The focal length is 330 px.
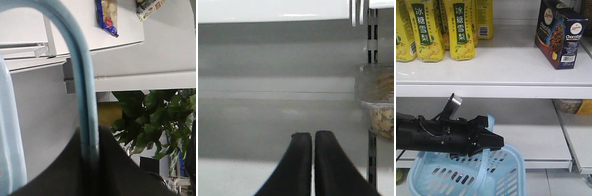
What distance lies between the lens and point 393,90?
509mm

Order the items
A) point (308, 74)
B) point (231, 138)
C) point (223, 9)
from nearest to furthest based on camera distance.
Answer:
point (223, 9) < point (231, 138) < point (308, 74)

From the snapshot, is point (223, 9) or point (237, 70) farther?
point (237, 70)

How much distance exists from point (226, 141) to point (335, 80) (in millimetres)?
235

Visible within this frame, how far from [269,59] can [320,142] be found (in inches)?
22.76

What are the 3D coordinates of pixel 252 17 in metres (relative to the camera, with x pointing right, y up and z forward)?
(-0.034, 0.063, 0.259)

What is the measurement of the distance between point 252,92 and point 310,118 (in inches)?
6.07

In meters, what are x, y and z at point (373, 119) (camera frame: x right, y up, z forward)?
(0.122, -0.033, 0.526)

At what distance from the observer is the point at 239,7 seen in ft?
0.854

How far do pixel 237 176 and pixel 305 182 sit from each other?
453 millimetres

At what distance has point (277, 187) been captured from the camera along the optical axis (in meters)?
0.083

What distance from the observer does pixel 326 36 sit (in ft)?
2.034

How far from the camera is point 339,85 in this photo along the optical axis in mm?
664

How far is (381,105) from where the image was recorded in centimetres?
48.7

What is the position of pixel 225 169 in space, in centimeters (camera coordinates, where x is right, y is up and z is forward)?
(-10.9, -11.1, 53.8)

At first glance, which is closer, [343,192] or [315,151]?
[343,192]

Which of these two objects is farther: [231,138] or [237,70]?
[237,70]

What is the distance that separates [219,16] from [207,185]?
320 millimetres

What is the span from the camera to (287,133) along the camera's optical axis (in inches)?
23.85

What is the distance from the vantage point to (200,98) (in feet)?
2.496

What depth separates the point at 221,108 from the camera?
712mm

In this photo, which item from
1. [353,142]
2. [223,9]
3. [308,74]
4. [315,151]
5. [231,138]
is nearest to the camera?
[315,151]

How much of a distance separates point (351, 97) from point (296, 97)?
116 mm
